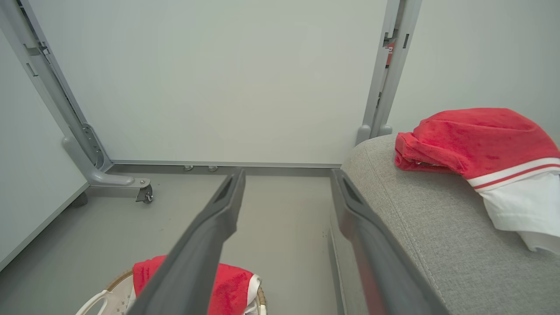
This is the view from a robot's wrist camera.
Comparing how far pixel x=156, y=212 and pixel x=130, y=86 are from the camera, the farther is pixel x=156, y=212.
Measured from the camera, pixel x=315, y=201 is 73.8 centimetres away.
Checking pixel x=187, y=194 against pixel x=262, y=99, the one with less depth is pixel x=262, y=99.
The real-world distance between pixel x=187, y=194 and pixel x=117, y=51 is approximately 48.5 centimetres.
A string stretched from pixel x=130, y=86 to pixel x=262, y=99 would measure 38.7 centimetres.
